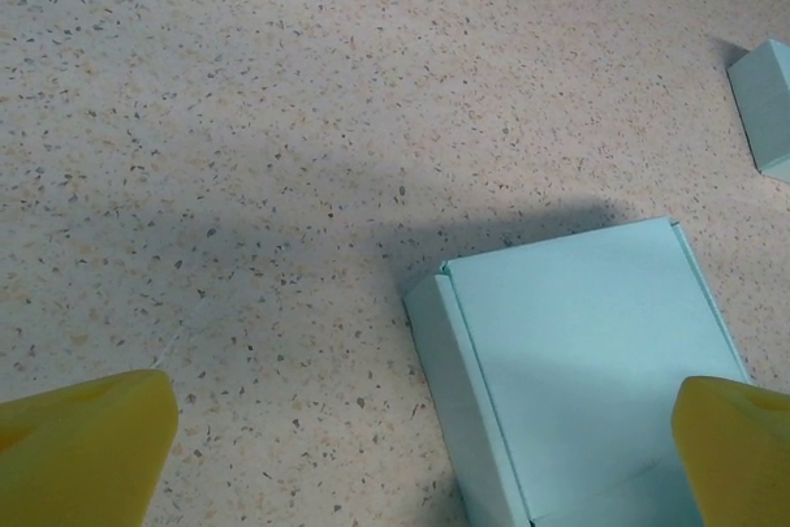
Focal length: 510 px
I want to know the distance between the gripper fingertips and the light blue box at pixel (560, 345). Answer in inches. 5.4in.
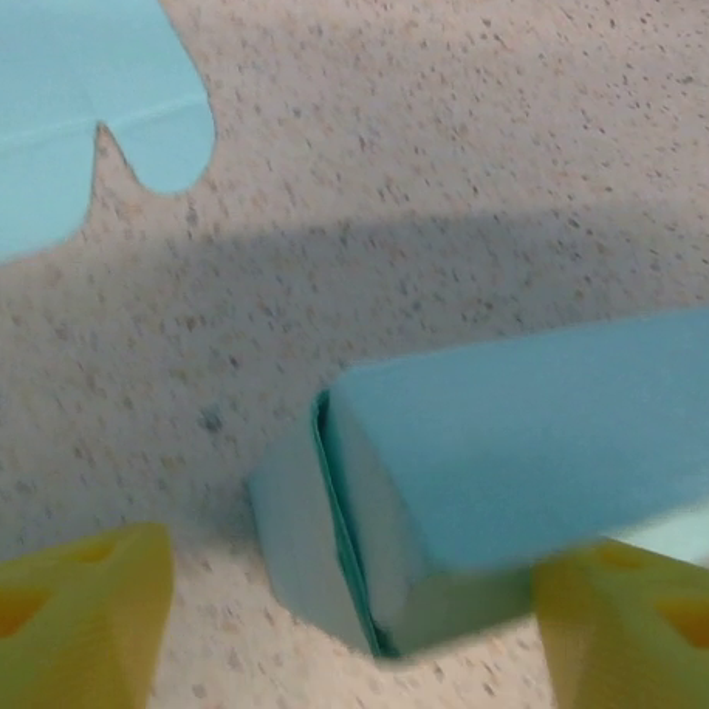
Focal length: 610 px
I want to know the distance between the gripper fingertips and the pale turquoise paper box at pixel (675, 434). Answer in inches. 2.3in.
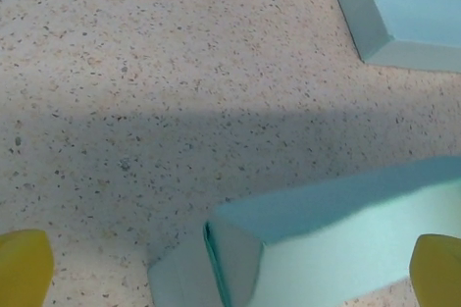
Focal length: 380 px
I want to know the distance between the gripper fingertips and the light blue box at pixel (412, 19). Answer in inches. 13.9in.
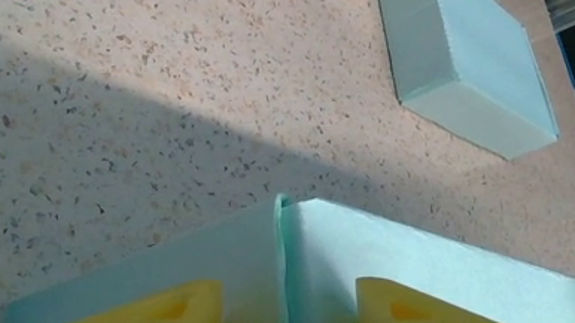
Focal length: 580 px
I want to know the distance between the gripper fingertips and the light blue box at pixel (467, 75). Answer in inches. 10.8in.
